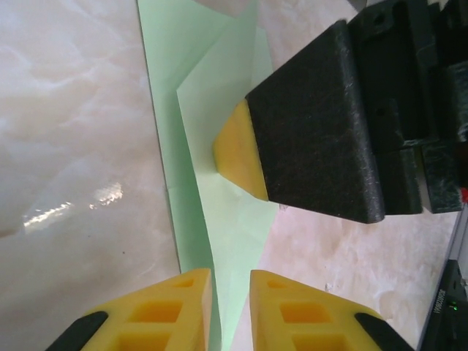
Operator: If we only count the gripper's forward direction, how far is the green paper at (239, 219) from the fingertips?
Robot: 6.0 centimeters forward.
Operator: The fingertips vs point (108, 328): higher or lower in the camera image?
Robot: Higher.
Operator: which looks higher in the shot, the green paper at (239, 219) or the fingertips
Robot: The green paper at (239, 219).
